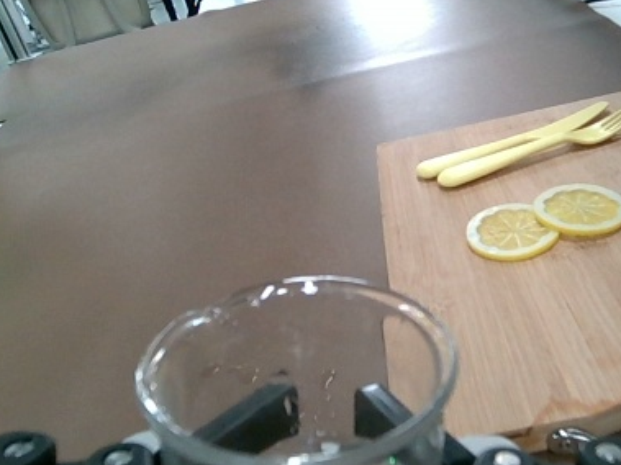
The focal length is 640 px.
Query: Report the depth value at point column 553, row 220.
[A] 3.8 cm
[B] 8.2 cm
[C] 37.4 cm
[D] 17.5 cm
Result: C
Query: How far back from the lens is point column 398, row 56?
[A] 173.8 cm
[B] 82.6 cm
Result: B
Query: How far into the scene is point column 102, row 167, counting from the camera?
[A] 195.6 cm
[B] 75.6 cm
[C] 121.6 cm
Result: B
